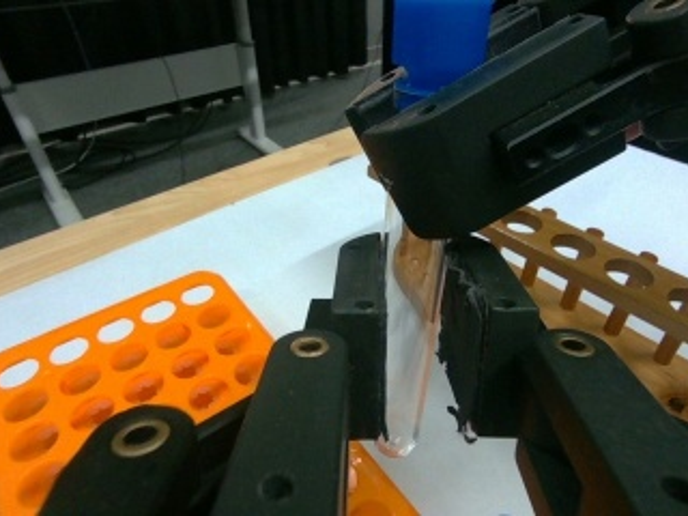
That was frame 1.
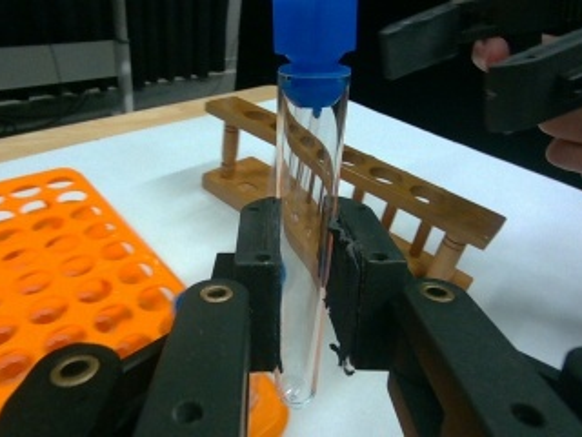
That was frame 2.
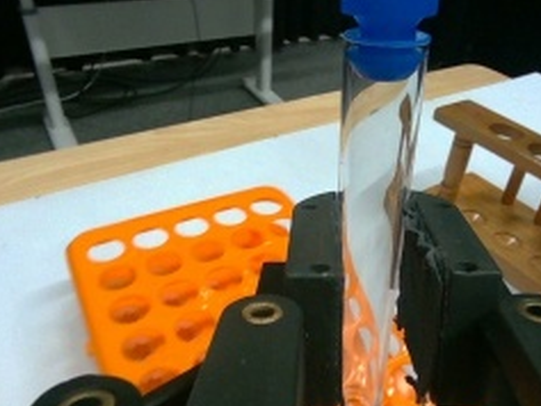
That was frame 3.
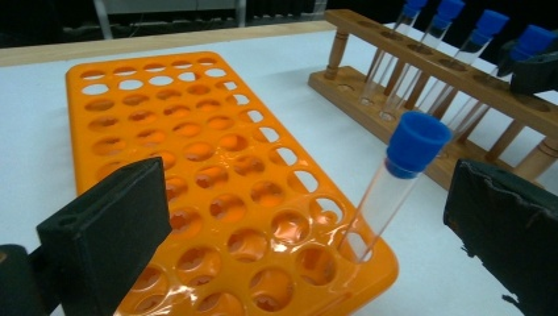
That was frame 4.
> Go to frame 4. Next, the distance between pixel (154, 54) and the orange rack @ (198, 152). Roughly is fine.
24 centimeters
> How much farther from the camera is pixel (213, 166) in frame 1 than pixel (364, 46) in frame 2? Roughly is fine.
64 centimeters
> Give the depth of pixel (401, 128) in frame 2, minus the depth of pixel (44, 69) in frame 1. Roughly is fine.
-110 centimeters
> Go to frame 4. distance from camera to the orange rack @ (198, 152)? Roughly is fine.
17 centimeters
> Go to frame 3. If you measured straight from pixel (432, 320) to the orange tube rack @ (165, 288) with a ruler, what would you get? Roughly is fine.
18 centimeters
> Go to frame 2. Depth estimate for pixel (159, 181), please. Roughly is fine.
38 centimeters
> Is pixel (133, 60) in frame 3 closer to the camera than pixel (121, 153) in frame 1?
no
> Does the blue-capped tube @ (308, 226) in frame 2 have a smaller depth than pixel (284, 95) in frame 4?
yes
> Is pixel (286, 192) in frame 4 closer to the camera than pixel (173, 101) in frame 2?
yes
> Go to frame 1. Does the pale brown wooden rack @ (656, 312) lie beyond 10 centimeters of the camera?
yes
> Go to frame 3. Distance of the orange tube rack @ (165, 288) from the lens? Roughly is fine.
24 centimeters
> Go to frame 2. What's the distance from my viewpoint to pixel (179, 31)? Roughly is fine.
238 centimeters
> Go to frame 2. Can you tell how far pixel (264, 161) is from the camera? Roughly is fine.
44 centimeters
